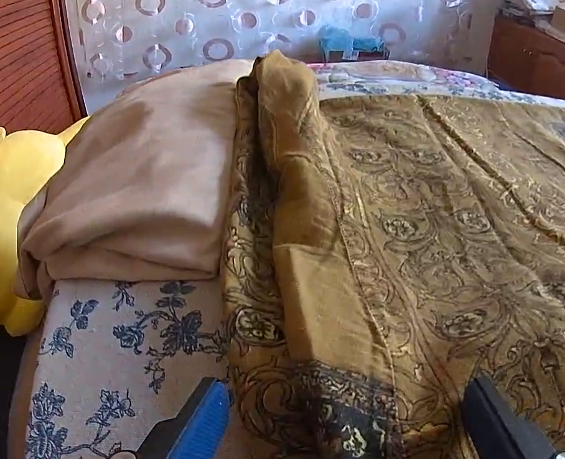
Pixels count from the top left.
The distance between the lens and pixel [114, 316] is 16 cm.
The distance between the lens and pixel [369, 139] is 25 cm.
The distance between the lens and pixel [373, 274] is 15 cm.
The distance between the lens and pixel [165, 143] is 21 cm.
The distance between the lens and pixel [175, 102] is 24 cm.
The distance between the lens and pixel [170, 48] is 175 cm.
